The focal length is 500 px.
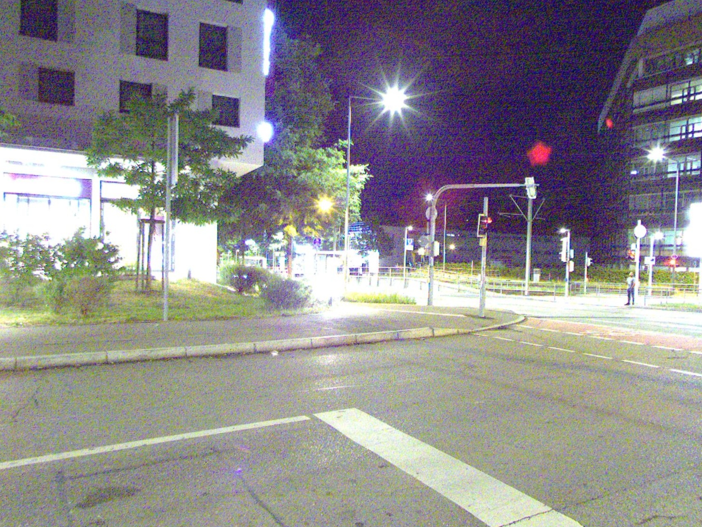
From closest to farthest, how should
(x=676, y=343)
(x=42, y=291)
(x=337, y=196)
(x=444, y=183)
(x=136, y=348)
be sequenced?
(x=136, y=348) → (x=42, y=291) → (x=676, y=343) → (x=444, y=183) → (x=337, y=196)

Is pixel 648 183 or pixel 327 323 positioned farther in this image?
pixel 648 183

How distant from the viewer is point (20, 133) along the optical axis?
15.3 m

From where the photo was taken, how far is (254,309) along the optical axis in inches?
437

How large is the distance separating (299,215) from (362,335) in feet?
73.6

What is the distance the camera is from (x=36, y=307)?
973 cm

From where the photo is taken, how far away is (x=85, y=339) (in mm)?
7141

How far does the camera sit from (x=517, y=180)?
2505 centimetres

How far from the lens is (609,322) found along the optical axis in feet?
46.3

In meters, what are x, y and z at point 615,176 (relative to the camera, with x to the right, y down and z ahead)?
(31.68, -10.06, 62.68)

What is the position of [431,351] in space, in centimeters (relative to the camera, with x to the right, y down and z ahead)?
(128, 136, 821)

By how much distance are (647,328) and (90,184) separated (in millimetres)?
18844

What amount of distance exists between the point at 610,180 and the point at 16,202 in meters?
69.6

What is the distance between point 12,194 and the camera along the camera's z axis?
1777 cm

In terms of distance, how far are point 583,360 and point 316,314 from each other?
17.5 feet

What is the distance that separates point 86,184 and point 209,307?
35.8 ft

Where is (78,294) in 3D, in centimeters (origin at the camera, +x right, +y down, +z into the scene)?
(-505, 56, 901)

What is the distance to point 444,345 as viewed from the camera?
901 cm

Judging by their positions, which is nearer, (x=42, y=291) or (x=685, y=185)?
(x=42, y=291)

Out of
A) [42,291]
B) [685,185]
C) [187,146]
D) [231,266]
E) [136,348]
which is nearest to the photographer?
[136,348]

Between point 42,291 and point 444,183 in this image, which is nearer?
point 42,291

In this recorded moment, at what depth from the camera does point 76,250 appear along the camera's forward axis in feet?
35.6

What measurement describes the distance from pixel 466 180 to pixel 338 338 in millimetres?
16319
